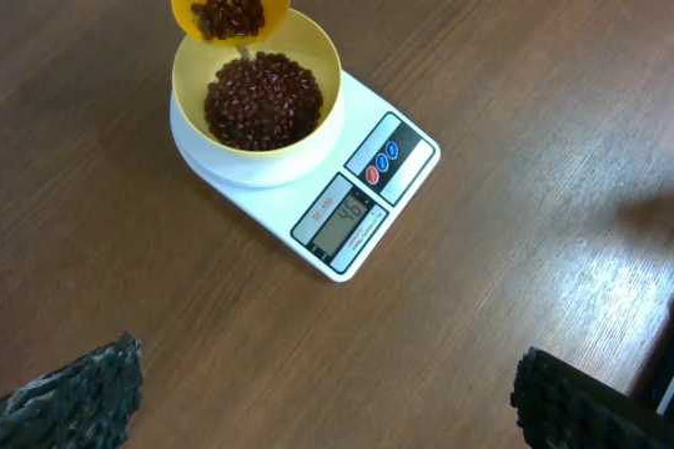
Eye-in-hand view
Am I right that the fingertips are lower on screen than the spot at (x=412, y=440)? no
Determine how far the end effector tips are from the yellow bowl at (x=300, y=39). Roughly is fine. ~29 centimeters
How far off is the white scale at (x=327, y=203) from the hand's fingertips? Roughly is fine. ~25 centimeters
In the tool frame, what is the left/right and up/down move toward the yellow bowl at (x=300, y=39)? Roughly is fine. 3 centimeters left and 6 centimeters up
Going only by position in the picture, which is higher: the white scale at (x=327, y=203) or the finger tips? the white scale at (x=327, y=203)
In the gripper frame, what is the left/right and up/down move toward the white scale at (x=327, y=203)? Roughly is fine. 1 centimeter to the left / 6 centimeters down
